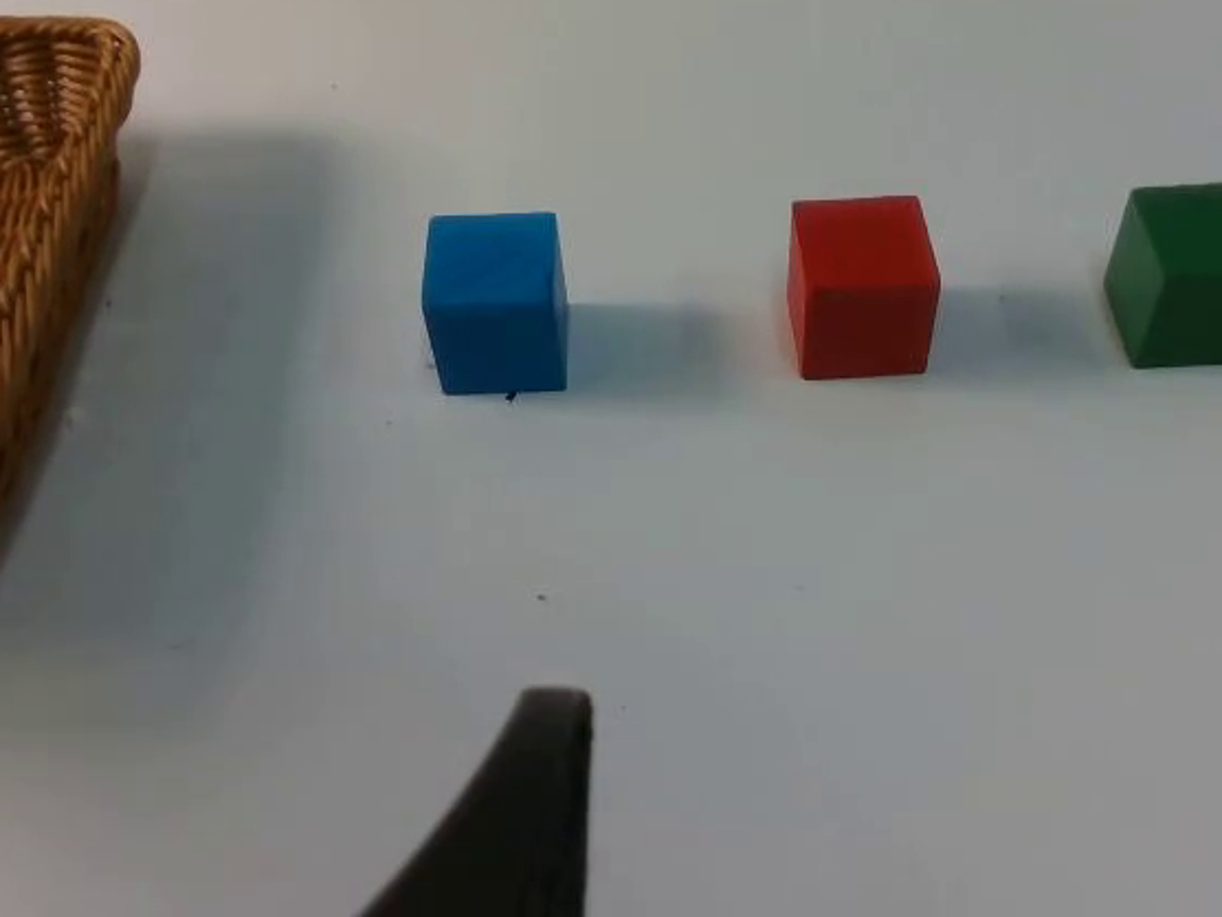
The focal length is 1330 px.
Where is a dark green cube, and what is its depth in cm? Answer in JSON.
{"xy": [1196, 271], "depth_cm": 48.8}
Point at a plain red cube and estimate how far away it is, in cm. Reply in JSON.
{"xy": [864, 286], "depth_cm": 49.1}
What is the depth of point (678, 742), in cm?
42.7
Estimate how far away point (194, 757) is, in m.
0.43
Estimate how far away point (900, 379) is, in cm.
52.4
